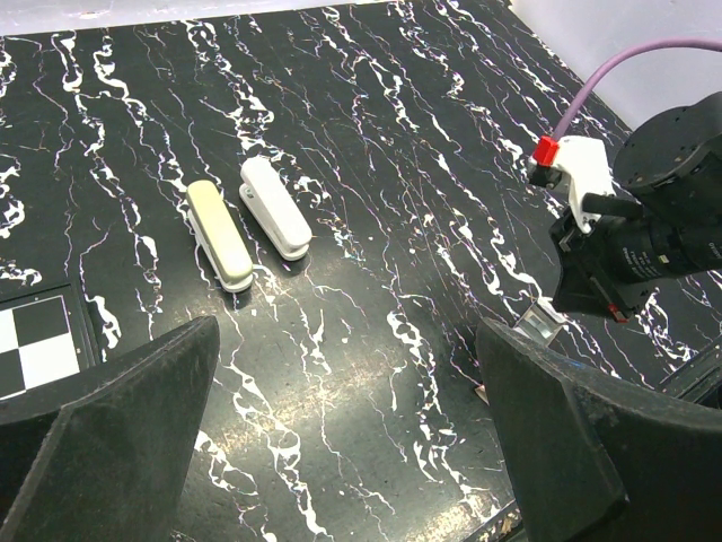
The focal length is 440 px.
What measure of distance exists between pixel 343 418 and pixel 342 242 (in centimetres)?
18.7

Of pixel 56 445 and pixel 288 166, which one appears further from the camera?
pixel 288 166

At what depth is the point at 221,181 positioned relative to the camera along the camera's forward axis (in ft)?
1.595

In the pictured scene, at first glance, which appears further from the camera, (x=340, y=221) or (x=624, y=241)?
(x=340, y=221)

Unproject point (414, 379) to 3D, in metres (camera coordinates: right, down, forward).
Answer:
(0.059, 0.101, 0.423)

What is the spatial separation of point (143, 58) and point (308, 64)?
213 mm

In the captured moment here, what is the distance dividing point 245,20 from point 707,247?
63.0cm

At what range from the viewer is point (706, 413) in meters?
0.070

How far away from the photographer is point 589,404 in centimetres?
8.1

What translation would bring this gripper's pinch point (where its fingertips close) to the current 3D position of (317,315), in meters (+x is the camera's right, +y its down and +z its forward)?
(-0.032, 0.022, 0.283)

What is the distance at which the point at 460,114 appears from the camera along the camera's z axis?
64.2cm

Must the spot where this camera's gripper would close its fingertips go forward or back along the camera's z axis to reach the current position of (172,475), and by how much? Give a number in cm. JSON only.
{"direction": "back", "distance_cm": 3.7}

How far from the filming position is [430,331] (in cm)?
45.3

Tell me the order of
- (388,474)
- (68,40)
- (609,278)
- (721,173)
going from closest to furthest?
(721,173)
(609,278)
(388,474)
(68,40)

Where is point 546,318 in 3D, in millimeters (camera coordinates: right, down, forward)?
(215, 49, 489)

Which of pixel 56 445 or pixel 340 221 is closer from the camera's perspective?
pixel 56 445

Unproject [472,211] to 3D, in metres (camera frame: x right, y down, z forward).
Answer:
(0.149, -0.078, 0.551)

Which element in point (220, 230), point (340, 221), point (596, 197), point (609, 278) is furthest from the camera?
point (340, 221)

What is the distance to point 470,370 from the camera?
441 mm

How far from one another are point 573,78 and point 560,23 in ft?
0.421

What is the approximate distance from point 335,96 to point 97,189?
0.321 meters

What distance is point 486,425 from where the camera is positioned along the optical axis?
0.417 meters

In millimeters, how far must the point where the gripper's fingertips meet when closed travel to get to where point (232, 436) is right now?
260

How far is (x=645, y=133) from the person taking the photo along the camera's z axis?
0.924 feet

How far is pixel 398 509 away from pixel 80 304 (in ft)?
1.037

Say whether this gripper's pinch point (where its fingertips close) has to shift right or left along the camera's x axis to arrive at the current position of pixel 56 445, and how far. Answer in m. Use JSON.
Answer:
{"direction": "left", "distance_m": 0.044}

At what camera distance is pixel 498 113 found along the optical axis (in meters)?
0.665
